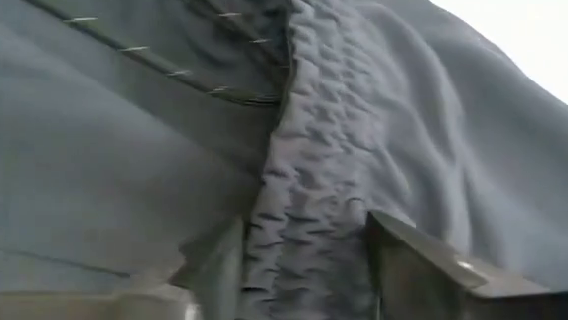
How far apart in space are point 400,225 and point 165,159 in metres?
0.088

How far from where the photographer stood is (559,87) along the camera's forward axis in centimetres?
26.6

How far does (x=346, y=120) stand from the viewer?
0.120 metres

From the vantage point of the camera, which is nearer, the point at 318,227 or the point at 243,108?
the point at 318,227

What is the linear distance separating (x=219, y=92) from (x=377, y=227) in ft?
0.284

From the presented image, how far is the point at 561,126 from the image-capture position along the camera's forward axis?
173 mm

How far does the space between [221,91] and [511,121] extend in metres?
0.152

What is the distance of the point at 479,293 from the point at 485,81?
15.2 cm

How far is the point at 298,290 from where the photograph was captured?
98 mm

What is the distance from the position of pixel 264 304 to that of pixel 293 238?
2.2 centimetres

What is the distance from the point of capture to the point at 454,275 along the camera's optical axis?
0.063 meters

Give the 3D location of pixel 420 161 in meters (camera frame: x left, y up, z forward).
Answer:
(-0.056, -0.001, 0.134)

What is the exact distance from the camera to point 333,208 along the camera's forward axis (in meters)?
0.105

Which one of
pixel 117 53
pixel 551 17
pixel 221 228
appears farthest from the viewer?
pixel 551 17

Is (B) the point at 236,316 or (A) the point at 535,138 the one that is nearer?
(B) the point at 236,316

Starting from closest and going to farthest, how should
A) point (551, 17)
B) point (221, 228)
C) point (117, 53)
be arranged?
point (221, 228), point (117, 53), point (551, 17)

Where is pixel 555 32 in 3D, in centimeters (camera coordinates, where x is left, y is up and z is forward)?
(-22.7, 10.7, 27.7)

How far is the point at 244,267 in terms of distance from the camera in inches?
3.76

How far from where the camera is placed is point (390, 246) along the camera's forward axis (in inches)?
3.43

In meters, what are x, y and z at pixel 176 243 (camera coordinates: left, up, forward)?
(0.040, -0.031, 0.118)

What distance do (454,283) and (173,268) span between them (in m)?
0.056

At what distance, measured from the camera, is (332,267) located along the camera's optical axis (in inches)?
3.99

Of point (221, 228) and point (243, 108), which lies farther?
point (243, 108)
